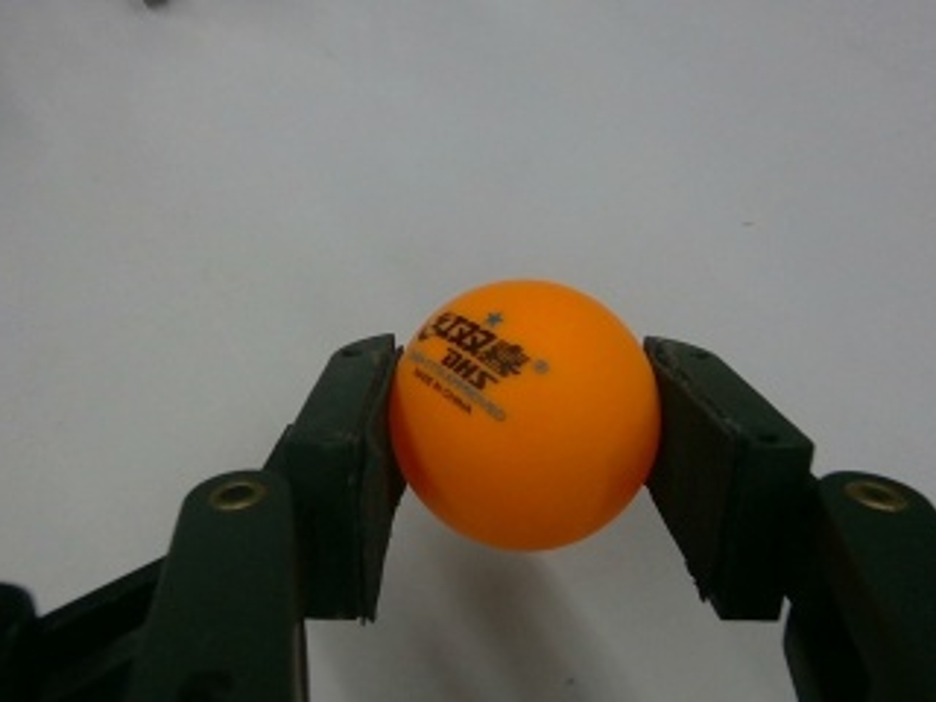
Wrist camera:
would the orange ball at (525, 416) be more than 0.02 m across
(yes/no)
yes
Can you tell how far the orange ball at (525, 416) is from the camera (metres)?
0.065 m
